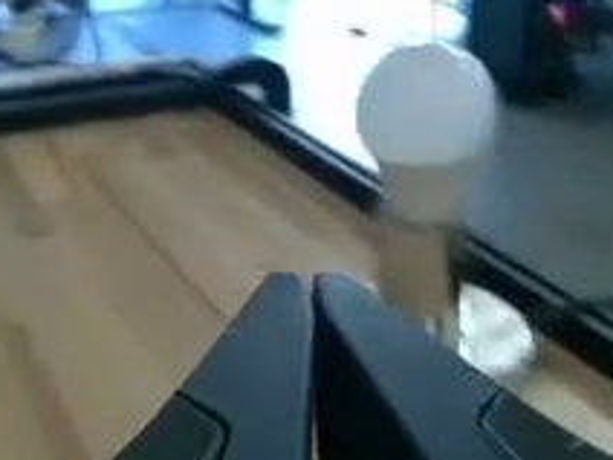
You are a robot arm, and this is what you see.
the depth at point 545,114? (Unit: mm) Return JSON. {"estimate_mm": 3516}
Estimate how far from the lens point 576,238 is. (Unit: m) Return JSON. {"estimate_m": 2.546}
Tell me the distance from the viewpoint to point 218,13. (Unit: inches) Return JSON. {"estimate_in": 181.6}
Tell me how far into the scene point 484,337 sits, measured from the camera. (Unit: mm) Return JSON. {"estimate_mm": 432}
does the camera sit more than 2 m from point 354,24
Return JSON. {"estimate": true}
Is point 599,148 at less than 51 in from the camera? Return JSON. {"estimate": false}
